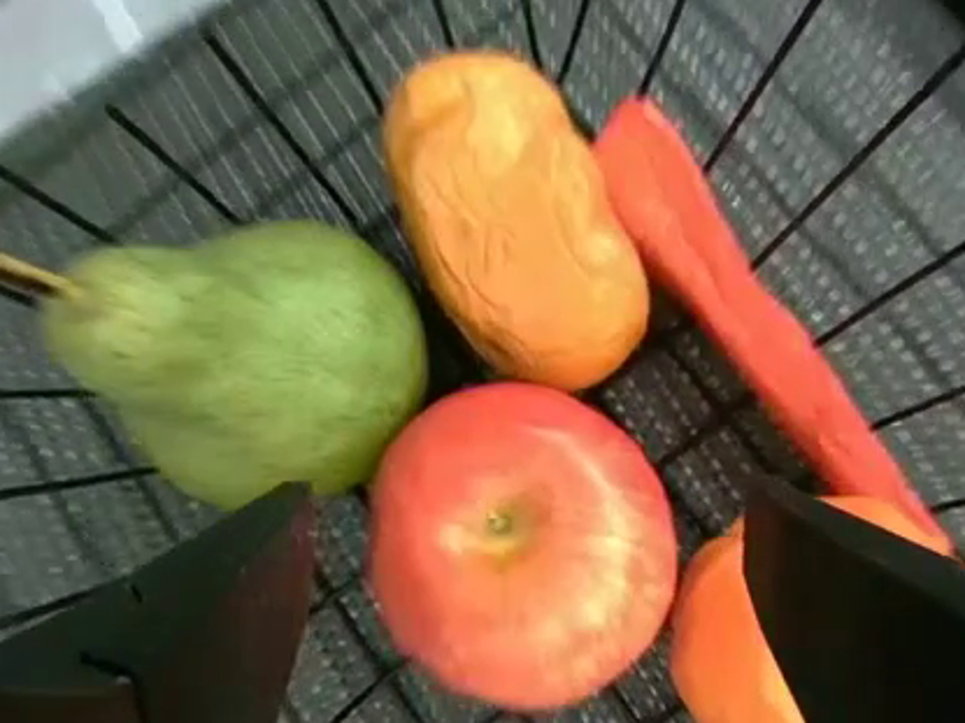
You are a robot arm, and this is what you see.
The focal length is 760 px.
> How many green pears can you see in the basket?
Just one
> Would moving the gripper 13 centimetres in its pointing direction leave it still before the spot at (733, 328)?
no
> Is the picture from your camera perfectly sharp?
No, it's a bit blurry
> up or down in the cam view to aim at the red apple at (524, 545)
down
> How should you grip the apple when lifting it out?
Close the fingers gently around its sides so it doesn't bruise or slip.
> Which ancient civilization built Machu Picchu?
The Inca
